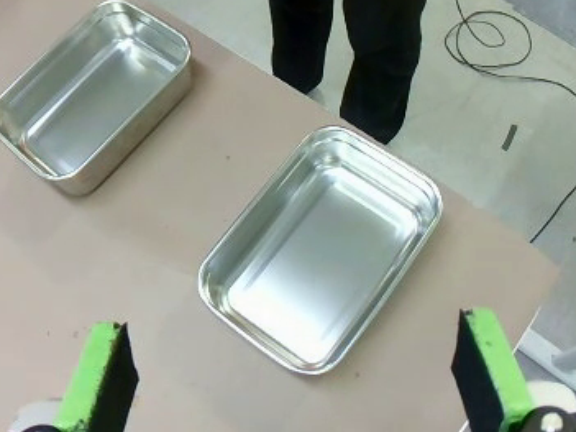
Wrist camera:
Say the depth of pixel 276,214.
~50 centimeters
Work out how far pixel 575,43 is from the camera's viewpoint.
~165 centimeters
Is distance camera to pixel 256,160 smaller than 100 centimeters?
yes
